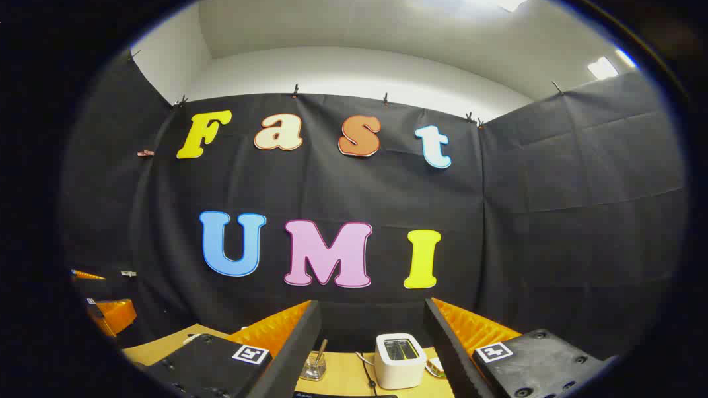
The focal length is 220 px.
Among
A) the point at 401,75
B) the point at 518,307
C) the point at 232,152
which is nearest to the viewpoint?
the point at 518,307

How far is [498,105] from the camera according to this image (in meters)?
1.87

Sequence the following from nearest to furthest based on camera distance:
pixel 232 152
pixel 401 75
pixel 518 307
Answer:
pixel 518 307
pixel 232 152
pixel 401 75

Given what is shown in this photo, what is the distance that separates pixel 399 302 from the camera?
0.82 m

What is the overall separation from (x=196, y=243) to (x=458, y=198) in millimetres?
1345

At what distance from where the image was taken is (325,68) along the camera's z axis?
58.57 inches

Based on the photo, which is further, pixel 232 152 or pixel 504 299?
pixel 232 152

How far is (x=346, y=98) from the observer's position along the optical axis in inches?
46.96

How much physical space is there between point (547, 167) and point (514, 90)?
2.65m

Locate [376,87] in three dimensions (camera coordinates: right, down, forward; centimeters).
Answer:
(16.1, -104.0, 151.2)

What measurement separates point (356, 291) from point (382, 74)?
1902mm

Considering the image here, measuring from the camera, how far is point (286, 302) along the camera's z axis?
0.77 m

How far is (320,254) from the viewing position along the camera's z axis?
0.85 meters

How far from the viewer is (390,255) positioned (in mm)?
885

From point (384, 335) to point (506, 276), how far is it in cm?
66.2

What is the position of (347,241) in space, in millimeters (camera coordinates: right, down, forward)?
(-31, 205, 880)

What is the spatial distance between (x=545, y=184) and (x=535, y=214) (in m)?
0.18

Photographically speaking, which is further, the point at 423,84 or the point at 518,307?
the point at 423,84

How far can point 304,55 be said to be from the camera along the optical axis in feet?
4.86

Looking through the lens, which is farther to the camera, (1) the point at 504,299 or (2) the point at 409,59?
(2) the point at 409,59

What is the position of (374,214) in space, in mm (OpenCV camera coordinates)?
(92, 77, 938)

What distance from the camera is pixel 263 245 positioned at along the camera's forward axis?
2.745ft

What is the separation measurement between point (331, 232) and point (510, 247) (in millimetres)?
861
